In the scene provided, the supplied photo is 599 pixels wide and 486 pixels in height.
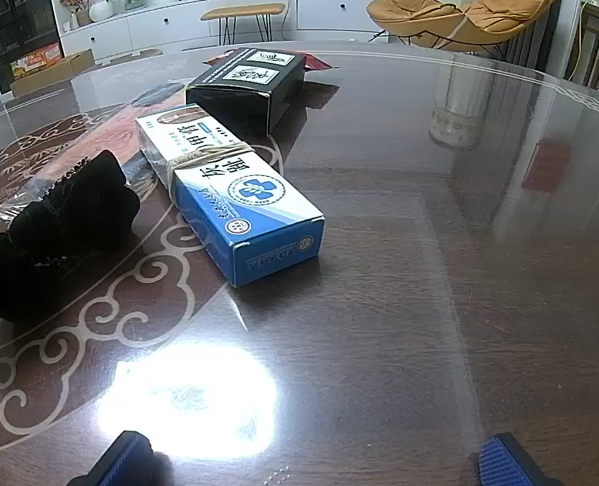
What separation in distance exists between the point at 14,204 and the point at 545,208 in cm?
34.2

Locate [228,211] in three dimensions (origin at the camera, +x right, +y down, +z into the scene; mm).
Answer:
(-27, -13, 150)

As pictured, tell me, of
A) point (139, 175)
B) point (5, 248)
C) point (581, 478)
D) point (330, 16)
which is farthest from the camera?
point (330, 16)

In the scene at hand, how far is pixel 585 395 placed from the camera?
111 mm

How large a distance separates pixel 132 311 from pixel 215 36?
293.2cm

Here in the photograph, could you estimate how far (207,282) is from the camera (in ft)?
0.519

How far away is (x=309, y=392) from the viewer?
0.394 ft

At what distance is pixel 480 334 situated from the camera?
0.442ft

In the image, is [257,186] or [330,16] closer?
[257,186]

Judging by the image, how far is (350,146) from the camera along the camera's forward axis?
241 millimetres

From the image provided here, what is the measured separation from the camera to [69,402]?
0.117 meters

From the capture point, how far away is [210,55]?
44.4cm

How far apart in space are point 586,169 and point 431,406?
25.4cm

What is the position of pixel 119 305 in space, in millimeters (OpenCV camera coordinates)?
(-76, 24, 151)

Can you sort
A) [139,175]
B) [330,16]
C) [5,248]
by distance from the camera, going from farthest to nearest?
1. [330,16]
2. [139,175]
3. [5,248]

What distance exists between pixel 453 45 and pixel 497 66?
1.465 meters

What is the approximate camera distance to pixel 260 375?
12.6 cm

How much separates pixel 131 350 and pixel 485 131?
281 mm

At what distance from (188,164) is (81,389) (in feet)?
0.356

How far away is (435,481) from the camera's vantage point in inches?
3.74

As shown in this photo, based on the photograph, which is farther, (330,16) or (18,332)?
(330,16)

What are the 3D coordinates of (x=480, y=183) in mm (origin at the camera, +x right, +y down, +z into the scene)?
(106, -40, 214)

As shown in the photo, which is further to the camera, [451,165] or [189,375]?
[451,165]
